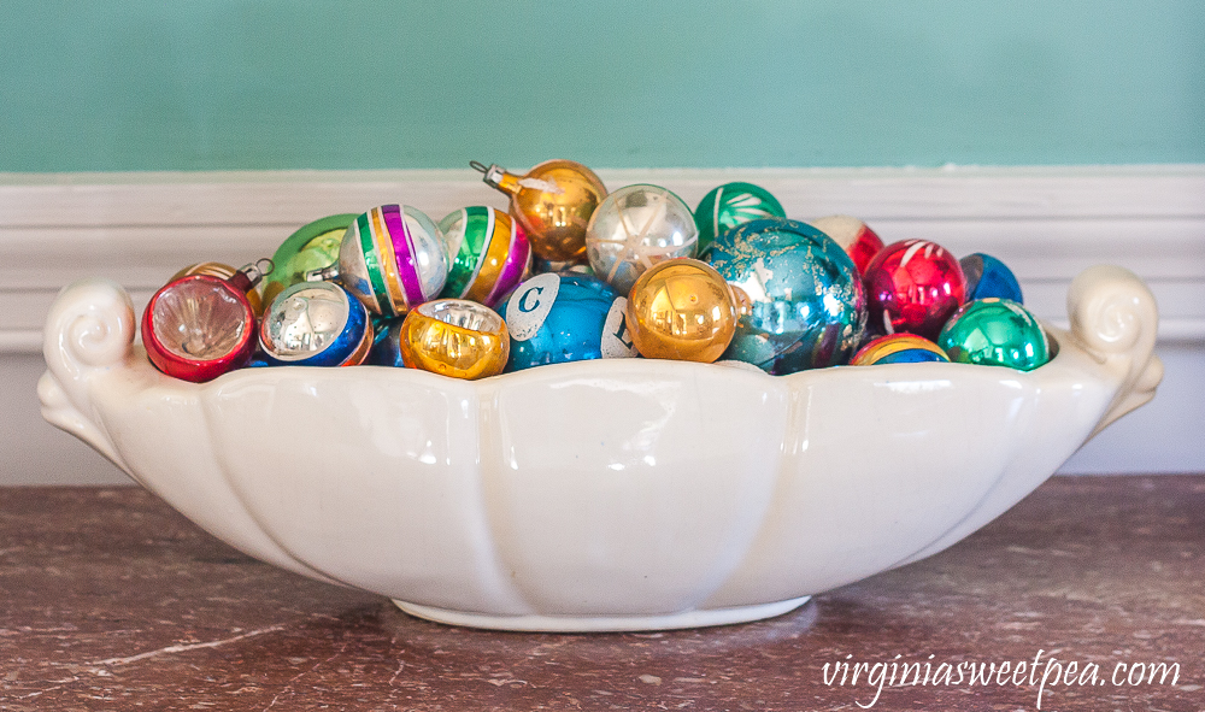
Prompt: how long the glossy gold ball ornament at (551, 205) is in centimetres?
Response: approx. 5.5 centimeters

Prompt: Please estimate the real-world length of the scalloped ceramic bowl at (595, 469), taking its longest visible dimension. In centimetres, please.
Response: approx. 38.7 centimeters

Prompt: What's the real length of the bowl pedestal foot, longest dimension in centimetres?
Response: approx. 15.6 centimeters

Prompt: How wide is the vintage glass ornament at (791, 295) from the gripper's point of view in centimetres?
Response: approx. 6.1 centimeters

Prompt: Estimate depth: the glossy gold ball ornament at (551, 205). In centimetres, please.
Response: approx. 58.6 centimeters

